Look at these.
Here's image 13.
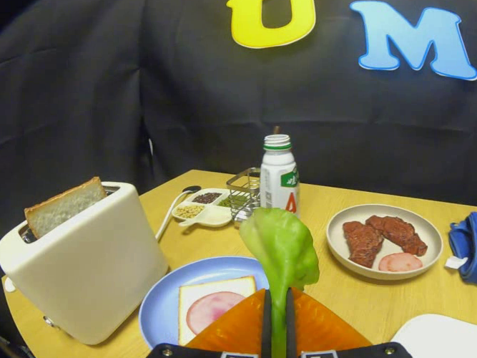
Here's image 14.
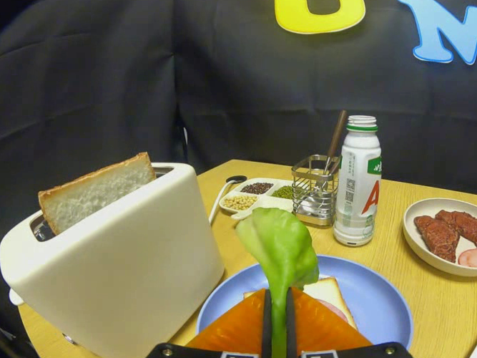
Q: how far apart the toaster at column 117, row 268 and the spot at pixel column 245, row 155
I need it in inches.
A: 26.9 inches
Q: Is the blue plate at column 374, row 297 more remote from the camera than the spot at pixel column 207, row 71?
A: No
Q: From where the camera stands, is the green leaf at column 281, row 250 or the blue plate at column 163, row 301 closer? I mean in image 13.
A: The green leaf
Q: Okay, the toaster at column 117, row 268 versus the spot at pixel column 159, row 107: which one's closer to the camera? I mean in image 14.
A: The toaster at column 117, row 268
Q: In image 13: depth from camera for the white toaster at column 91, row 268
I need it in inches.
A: 7.8 inches
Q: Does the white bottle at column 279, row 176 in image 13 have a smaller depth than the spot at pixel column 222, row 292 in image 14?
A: No
